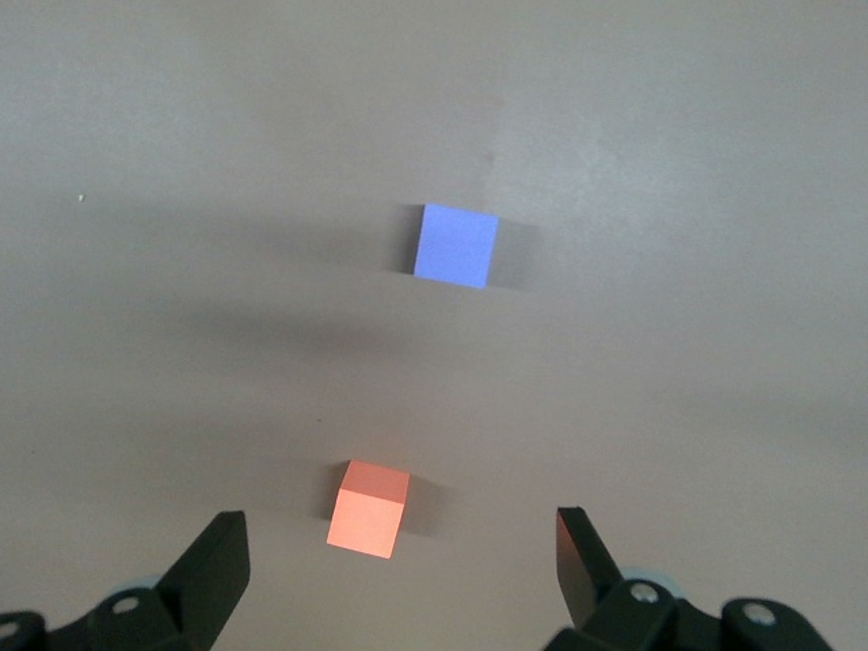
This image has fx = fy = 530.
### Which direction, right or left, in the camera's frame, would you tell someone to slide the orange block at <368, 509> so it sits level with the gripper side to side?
right

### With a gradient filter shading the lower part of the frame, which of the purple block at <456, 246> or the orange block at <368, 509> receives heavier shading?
the orange block

